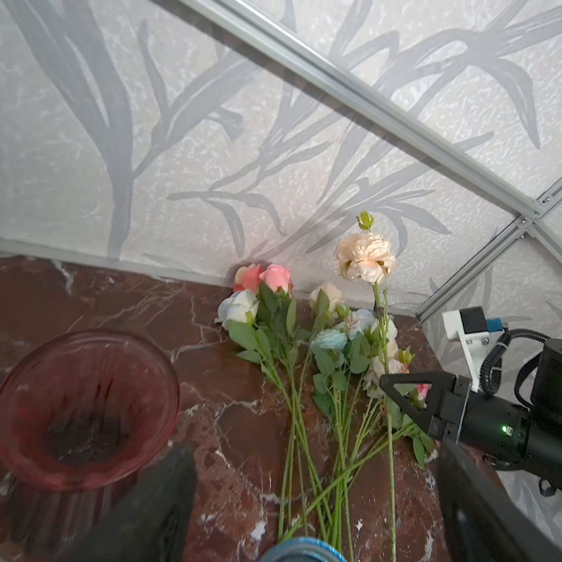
In image pixel coordinates, with x growing rightward, does the peach rose at pixel 365,256 have a larger x value than the pink rose at pixel 277,276? yes
After turning the image a quarter turn counterclockwise, would the peach rose at pixel 365,256 sit below or above the pink rose at pixel 277,276? above
